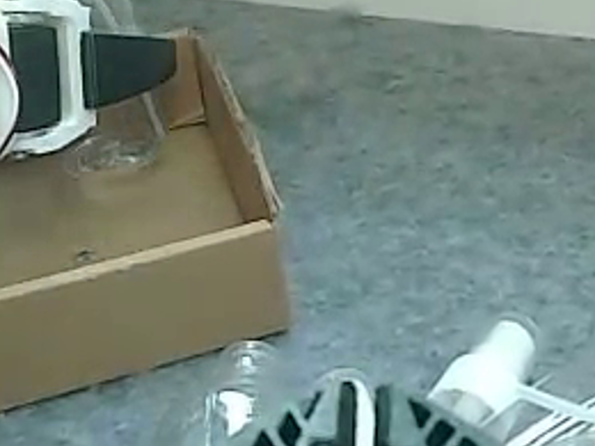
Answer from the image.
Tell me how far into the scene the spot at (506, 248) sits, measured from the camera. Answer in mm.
346 mm
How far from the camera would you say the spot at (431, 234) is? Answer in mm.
358 mm
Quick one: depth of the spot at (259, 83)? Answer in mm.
472 mm
